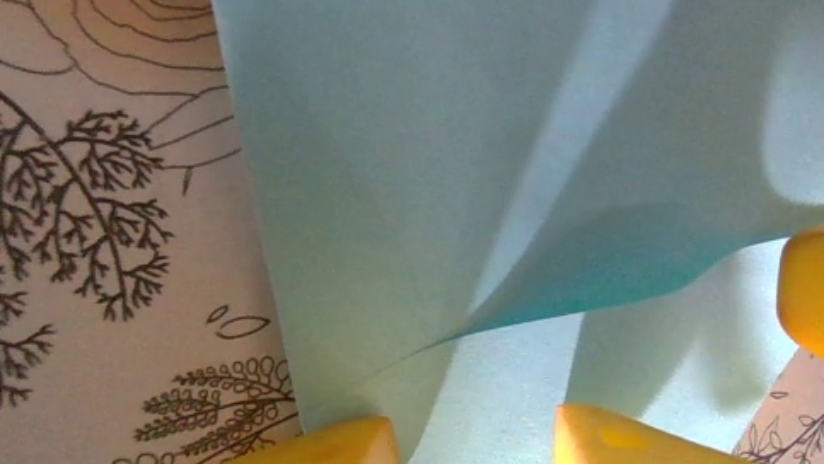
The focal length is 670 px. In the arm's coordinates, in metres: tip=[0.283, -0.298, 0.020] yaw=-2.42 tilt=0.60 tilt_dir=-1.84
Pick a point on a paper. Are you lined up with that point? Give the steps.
Paper: at (94, 345)
Going straight down, the gripper lands at: (452, 425)
Offset right in the picture ≈ -0.045 m
Offset up in the picture ≈ 0.021 m
Picture right, in the arm's axes = (cos(yaw), sin(yaw)) = (cos(-2.42), sin(-2.42)) = (-0.751, -0.661)
Picture up, in the arm's axes = (-sin(yaw), cos(yaw)) = (0.661, -0.751)
Move = offset right × picture right + offset up × picture up = -0.045 × (-0.751, -0.661) + 0.021 × (0.661, -0.751) = (0.048, 0.014) m
Target = tip + move = (0.283, -0.298) + (0.048, 0.014) = (0.331, -0.284) m
Distance to move = √(0.048² + 0.014²) = 0.050 m
Lined up (within 0.02 m)? 0.050 ≥ 0.02, so no
